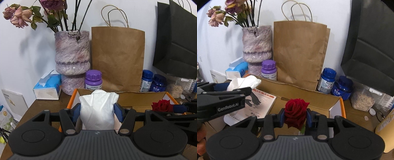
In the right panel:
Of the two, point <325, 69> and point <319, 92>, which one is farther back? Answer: point <325, 69>
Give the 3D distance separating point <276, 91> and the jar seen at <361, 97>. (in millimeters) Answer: 320
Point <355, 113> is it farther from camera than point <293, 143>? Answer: Yes.
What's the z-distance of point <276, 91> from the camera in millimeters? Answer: 314
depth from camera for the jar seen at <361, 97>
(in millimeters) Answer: 281
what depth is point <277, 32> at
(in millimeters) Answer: 299
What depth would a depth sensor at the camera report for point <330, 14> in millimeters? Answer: 243
